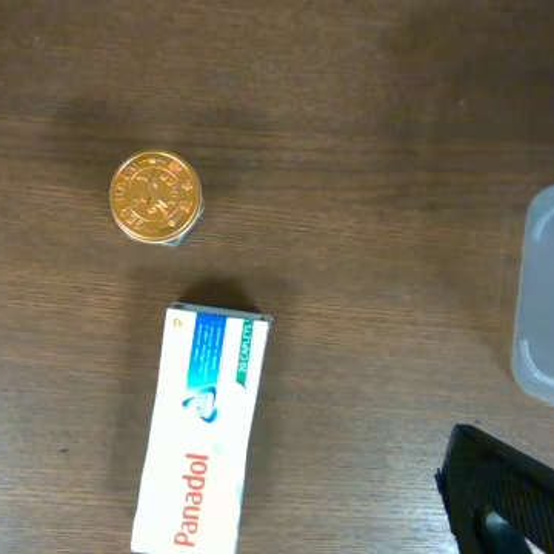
**Is the gold-lidded small jar's pixel x-coordinate greater than half the image width?**
No.

**Left or right: which direction should I push the gold-lidded small jar to widen its gap from the photo's centre line?**
Left.

